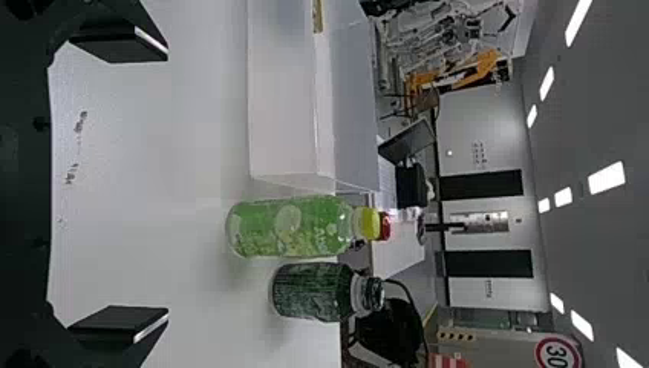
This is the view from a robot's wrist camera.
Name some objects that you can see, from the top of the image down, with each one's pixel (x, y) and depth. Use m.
- green bottle: [305, 226], 0.315 m
- dark green bottle: [323, 292], 0.377 m
- black chair: [395, 333], 1.589 m

